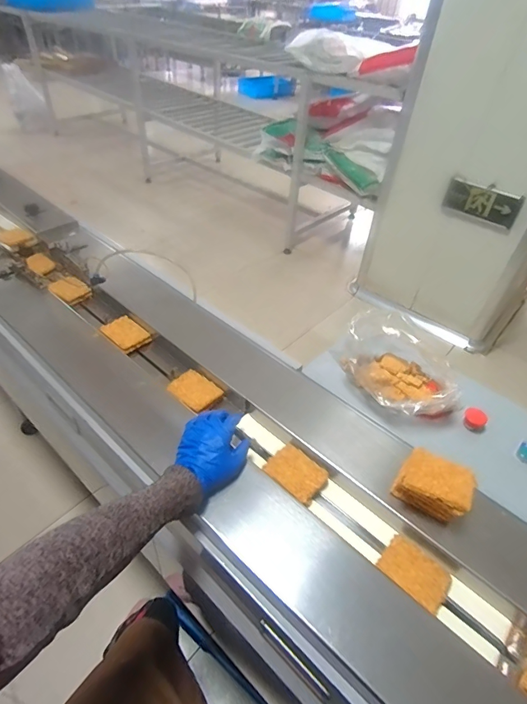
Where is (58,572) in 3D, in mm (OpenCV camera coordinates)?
(-189, 202, 378)

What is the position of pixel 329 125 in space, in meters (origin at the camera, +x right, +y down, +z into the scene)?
(0.350, -1.204, 2.189)

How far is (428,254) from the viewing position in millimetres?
2085

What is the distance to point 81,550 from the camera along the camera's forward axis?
1.335 ft

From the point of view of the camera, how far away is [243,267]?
2.55 metres

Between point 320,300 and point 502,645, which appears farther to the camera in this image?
point 320,300

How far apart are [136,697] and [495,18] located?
88.79 inches

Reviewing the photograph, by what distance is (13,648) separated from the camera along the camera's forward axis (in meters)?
0.31

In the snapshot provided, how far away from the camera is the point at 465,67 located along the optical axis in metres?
1.68

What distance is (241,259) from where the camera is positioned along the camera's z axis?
2.59m

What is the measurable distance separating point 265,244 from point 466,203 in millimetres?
1233

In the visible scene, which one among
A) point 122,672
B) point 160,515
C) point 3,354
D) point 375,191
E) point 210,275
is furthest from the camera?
point 210,275

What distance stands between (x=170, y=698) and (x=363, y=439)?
499 mm

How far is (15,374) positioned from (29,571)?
161.9 cm

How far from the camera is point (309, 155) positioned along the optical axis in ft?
7.58

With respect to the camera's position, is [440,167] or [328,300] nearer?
[440,167]

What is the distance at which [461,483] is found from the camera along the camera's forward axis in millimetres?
578

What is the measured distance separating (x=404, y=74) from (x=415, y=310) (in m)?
1.11

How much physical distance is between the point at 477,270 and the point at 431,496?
1.69 metres

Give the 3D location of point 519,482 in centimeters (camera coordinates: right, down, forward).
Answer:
(45.6, 23.2, 73.3)

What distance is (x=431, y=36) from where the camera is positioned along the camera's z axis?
1.68 meters

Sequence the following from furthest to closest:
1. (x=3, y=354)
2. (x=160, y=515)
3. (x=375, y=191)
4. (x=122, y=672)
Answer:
(x=375, y=191) > (x=3, y=354) > (x=122, y=672) > (x=160, y=515)

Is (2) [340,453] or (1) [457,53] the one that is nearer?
(2) [340,453]
